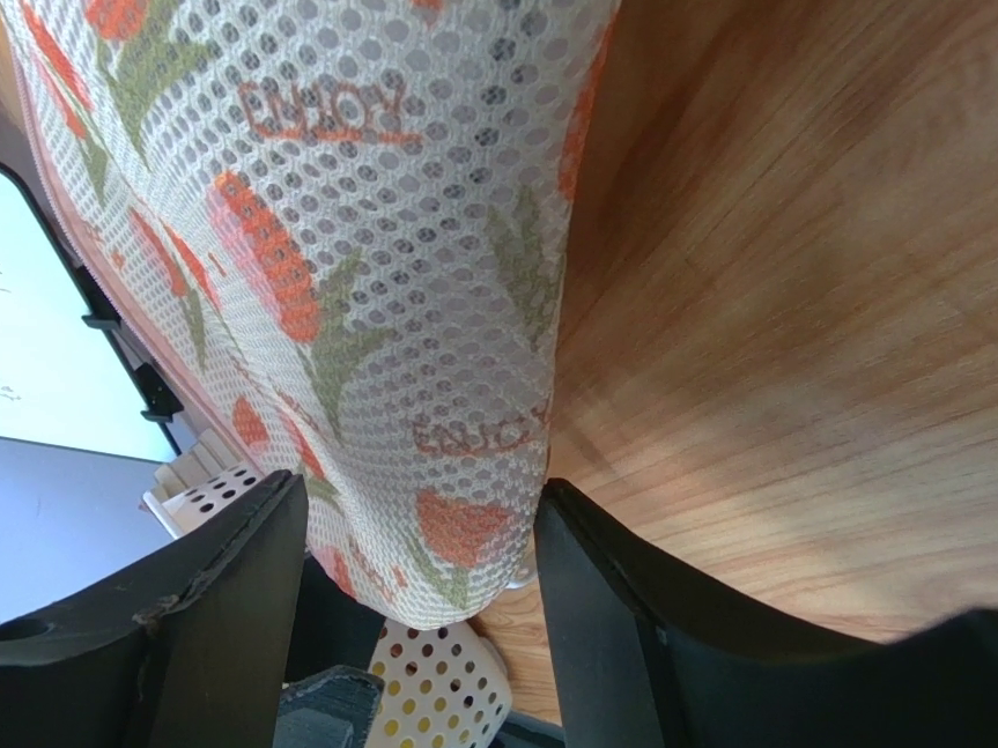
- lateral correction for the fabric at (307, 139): left: 1.2 cm
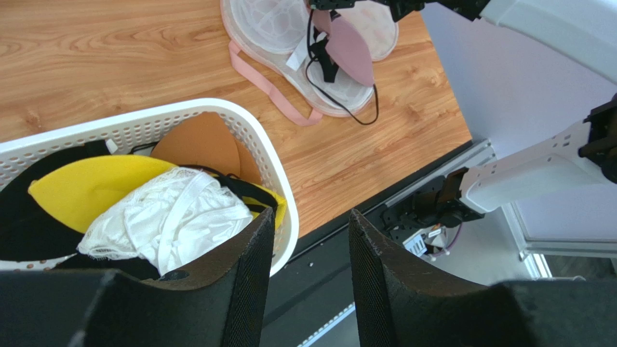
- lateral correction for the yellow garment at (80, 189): left: 25.1 cm
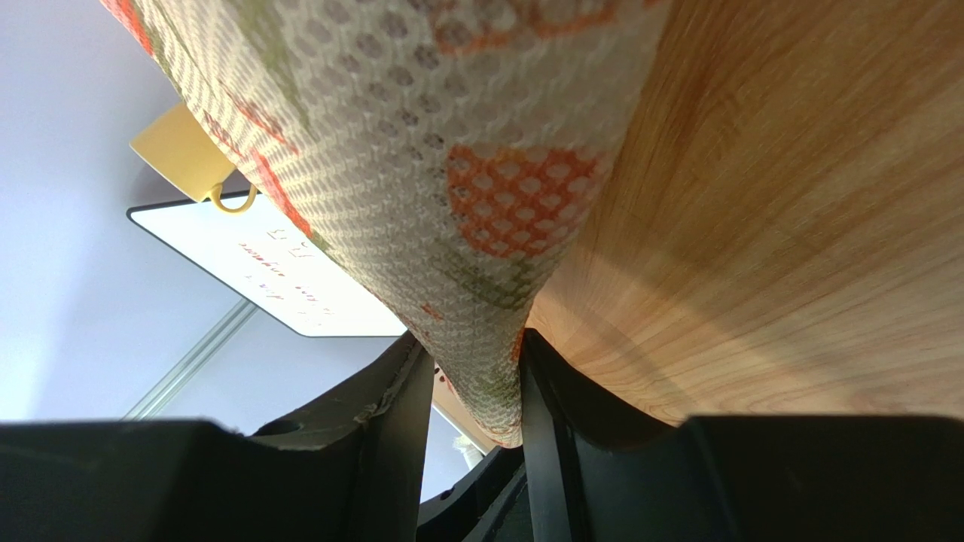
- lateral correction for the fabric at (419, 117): left: 0.6 cm
